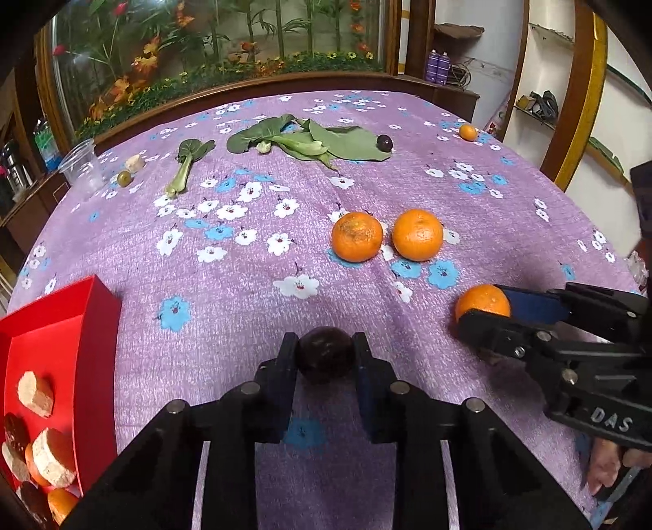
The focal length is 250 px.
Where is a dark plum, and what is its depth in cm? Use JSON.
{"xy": [325, 354], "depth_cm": 10.5}
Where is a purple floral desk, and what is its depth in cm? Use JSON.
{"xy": [245, 318], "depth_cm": 13.9}
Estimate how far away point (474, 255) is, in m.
0.172
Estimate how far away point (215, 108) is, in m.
0.436
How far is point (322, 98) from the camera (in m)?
0.449
